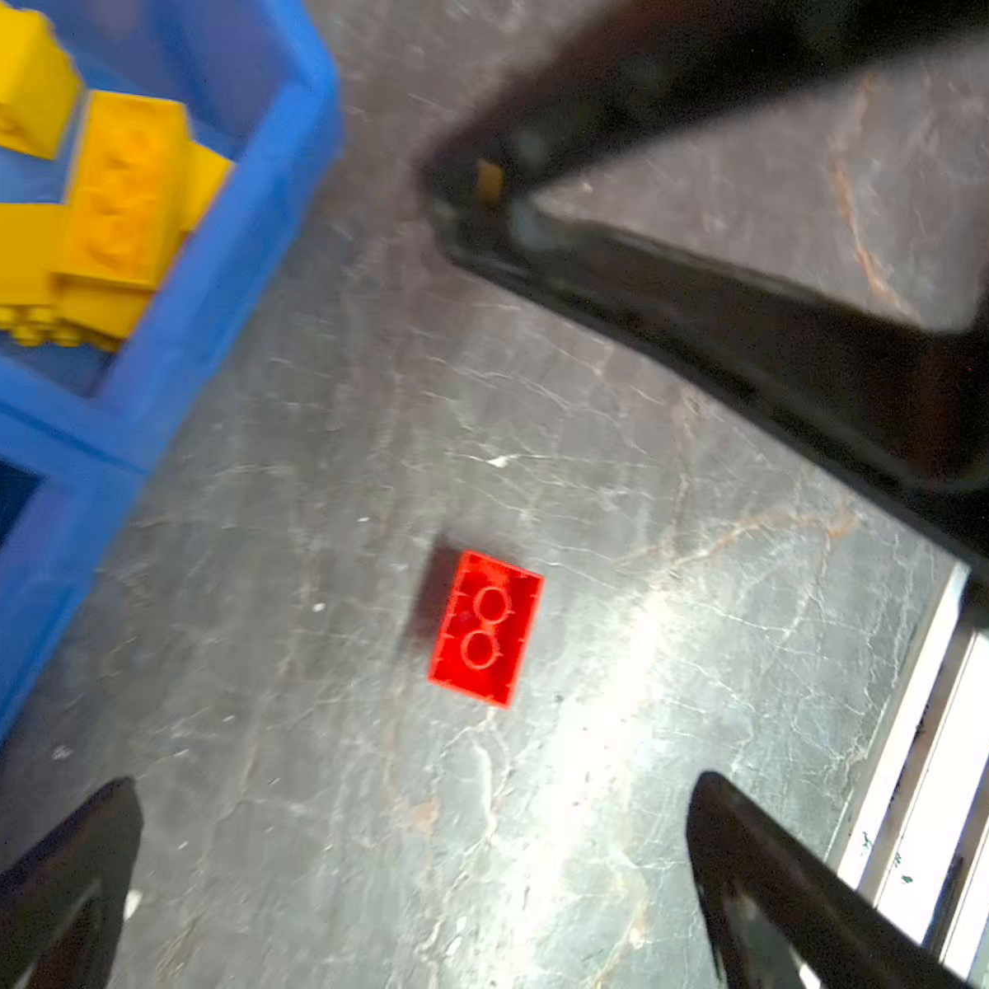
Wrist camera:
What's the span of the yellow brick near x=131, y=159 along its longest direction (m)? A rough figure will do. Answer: about 0.07 m
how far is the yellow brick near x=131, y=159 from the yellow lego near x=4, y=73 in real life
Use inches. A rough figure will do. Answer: about 3 in
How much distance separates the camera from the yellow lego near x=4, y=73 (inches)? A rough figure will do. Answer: about 9 in
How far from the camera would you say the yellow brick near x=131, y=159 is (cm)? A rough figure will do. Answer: about 19 cm
